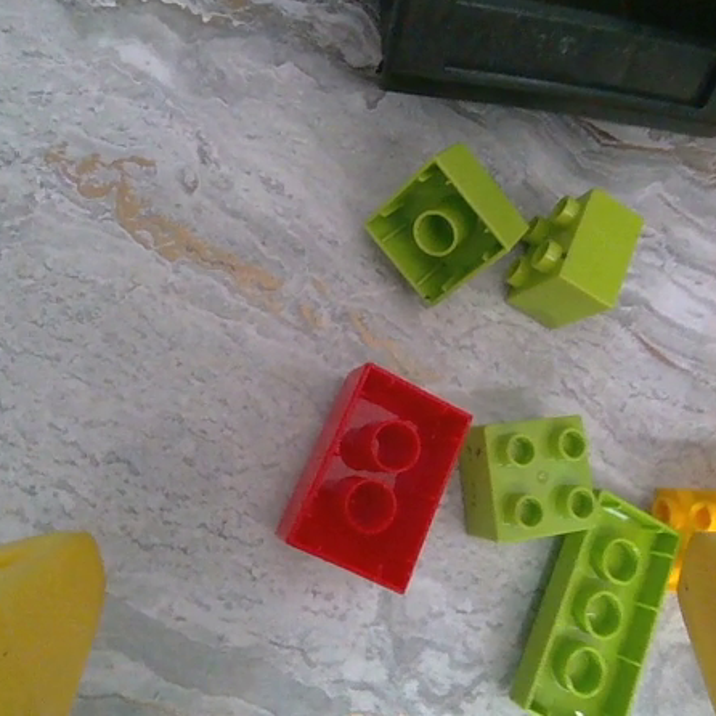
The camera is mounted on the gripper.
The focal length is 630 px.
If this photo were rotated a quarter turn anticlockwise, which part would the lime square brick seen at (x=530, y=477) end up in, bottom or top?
Top.
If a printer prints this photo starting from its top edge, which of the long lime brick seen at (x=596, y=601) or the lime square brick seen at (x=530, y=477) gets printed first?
The lime square brick.
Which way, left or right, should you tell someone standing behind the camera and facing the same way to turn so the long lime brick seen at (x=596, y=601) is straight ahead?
Right.
